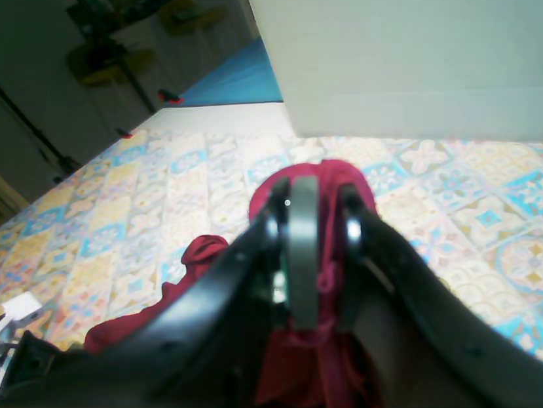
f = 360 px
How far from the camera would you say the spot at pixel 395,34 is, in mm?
541mm.

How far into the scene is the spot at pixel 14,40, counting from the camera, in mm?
2265mm.

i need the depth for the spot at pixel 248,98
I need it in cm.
105.3cm.

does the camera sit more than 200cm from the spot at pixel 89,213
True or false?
False.

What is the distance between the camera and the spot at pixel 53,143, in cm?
244.1cm.

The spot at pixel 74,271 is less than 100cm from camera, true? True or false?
True.

